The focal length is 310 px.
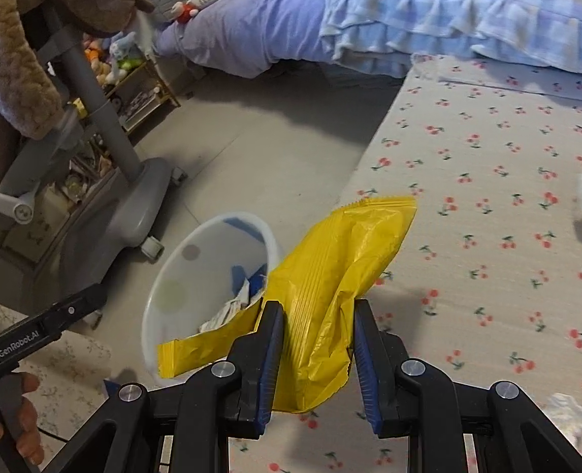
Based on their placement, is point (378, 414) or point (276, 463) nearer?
point (378, 414)

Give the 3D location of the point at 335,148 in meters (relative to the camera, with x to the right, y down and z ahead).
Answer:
(0.114, -0.227, 0.783)

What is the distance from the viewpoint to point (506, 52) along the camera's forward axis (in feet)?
0.787

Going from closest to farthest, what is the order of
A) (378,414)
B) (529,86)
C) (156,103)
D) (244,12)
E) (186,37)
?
(378,414)
(529,86)
(244,12)
(186,37)
(156,103)

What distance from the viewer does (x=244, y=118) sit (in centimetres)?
109.3

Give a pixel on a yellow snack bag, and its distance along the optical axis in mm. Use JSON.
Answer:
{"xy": [342, 259], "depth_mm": 124}

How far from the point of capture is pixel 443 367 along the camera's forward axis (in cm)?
16.5

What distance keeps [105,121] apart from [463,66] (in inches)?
36.14

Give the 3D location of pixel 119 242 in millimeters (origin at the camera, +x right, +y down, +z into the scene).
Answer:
(-531, 21, 862)

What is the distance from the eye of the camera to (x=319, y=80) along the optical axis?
102.1cm

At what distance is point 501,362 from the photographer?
0.148 meters

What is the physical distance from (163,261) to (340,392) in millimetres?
764

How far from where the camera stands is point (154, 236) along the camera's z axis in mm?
931

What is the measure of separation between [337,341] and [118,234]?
0.921 meters

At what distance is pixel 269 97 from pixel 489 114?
98.2cm

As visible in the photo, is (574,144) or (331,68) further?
(331,68)

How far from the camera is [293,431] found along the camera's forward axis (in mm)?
181

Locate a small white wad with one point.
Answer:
[570,417]

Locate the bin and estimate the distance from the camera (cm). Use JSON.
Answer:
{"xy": [194, 275], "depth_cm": 36.7}

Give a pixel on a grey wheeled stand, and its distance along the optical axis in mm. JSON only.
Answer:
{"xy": [123, 188], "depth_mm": 983}

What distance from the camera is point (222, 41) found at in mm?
903
